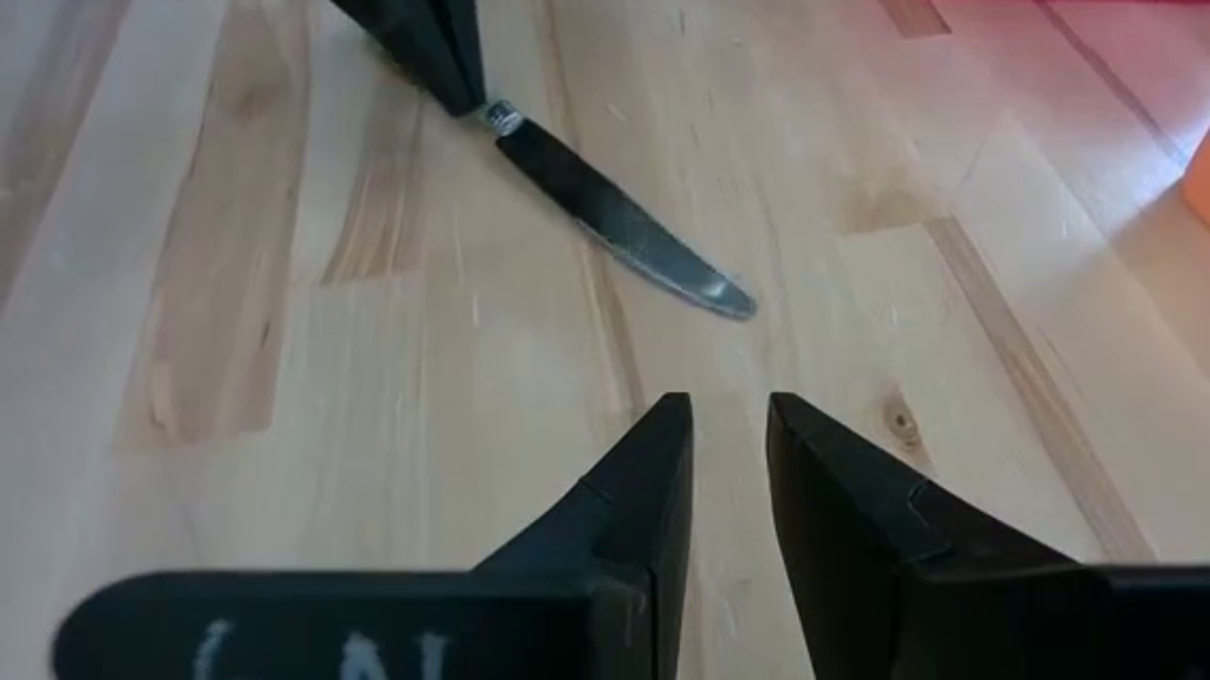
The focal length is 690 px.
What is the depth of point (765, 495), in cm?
18.0
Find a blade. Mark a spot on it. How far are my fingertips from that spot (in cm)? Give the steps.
Where the fingertips would meet: pixel (741, 430), depth ≈ 10.9 cm
Blade: pixel (589, 197), depth ≈ 23.5 cm
Forward = object depth - fingertip depth = 23.5 - 10.9 = 12.6 cm
Right of the fingertips ≈ -3.9 cm
Down from the fingertips ≈ -5.8 cm
Distance = sqrt(forward^2 + right^2 + down^2) = sqrt(12.6^2 + (-3.9)^2 + (-5.8)^2) = 14.4 cm
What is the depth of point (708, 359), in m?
0.204
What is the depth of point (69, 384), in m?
0.201
